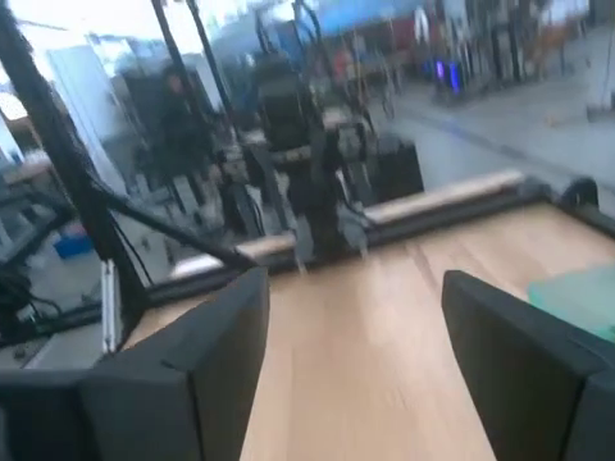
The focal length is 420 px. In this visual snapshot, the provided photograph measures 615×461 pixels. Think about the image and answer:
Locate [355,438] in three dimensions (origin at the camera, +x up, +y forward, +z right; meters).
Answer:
(-0.186, 0.368, 0.043)

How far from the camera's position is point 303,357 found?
19.68 inches

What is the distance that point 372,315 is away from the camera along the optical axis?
536 mm

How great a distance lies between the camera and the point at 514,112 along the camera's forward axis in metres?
4.45

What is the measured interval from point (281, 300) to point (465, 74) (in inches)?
191.58

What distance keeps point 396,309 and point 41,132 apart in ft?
1.94

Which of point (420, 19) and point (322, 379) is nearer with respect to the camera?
point (322, 379)

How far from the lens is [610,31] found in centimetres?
444.6

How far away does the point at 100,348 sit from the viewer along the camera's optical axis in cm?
68.8

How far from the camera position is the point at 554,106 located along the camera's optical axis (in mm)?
4257

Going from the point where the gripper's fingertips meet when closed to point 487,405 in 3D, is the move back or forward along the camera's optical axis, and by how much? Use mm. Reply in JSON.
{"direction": "back", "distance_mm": 25}

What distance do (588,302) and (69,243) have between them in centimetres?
465.1

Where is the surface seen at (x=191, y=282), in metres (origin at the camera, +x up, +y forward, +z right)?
(-0.095, 0.767, -0.212)

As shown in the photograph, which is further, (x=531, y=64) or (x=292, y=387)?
(x=531, y=64)

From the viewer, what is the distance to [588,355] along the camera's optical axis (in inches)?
2.46

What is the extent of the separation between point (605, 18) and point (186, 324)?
586.7cm

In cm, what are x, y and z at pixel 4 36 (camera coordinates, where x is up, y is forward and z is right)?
(28.2, 61.2, -43.9)

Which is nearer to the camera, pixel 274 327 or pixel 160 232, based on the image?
pixel 274 327

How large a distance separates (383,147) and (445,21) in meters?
2.97

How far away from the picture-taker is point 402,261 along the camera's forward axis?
645mm

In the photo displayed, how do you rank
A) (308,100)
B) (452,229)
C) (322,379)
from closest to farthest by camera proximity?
(322,379), (308,100), (452,229)

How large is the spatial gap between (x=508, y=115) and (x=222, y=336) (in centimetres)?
505.0

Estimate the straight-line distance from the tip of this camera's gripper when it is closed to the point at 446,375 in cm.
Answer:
34.3

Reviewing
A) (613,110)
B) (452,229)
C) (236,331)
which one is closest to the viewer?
(236,331)

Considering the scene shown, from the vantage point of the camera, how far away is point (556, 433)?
6.3 cm

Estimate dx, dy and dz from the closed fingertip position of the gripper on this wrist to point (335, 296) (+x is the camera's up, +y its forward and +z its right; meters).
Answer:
(-0.078, 0.500, 0.027)

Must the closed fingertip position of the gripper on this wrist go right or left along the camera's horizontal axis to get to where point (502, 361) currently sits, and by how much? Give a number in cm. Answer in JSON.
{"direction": "right", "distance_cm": 2.3}
